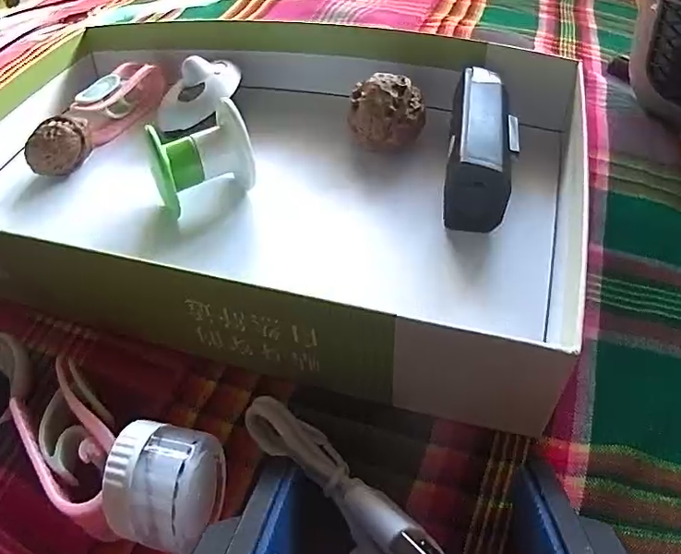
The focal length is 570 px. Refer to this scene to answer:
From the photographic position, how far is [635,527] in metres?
0.110

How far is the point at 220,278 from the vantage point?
11.9 cm

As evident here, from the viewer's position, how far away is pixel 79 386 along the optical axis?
123 millimetres

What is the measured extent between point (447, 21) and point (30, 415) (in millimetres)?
297

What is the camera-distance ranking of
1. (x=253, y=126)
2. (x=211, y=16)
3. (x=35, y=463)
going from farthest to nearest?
(x=211, y=16), (x=253, y=126), (x=35, y=463)

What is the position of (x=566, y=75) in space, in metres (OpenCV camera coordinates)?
(0.086, -0.081, 0.200)

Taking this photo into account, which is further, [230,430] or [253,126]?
[253,126]

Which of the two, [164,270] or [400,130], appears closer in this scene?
[164,270]

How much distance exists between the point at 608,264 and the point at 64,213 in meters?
0.195

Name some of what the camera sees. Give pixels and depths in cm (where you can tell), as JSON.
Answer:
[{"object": "white cable", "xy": [353, 505]}, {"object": "stiff plug", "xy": [418, 547], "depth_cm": 9.9}, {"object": "box", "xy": [316, 348], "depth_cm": 12.7}]

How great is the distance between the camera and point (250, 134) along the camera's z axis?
22.5cm

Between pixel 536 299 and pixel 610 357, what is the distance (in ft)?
0.090

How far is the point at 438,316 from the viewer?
15.5 cm

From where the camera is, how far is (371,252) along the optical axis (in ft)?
0.572

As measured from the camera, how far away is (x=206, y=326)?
0.135m

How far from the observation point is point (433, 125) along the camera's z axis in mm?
222

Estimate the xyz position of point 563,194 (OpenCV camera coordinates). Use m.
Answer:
(0.075, -0.029, 0.182)

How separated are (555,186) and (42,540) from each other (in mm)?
196
